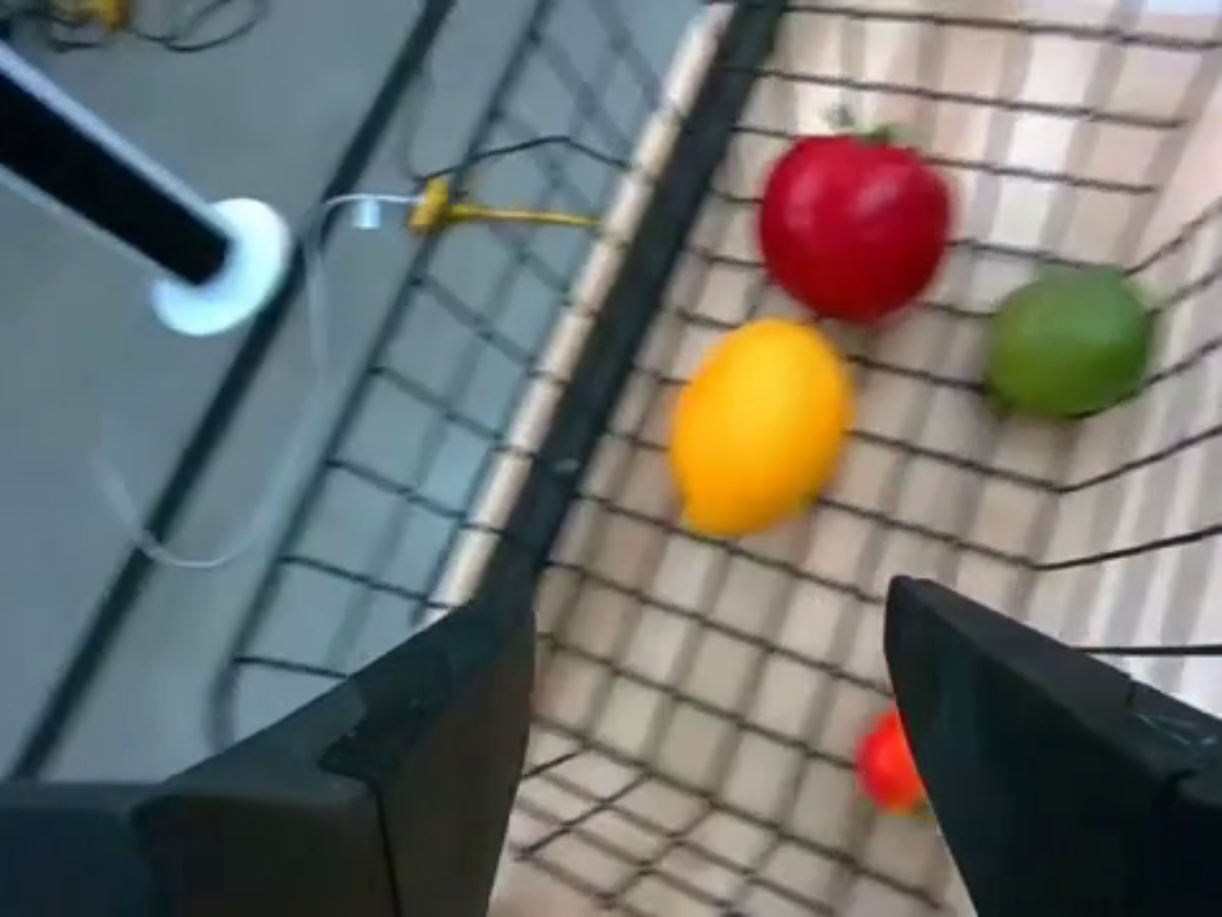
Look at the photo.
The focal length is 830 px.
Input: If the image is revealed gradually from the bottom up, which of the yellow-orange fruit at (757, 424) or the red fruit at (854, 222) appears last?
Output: the red fruit
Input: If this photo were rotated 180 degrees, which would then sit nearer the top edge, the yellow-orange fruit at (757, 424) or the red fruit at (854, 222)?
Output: the yellow-orange fruit
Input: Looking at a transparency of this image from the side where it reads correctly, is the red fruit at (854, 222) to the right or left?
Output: right
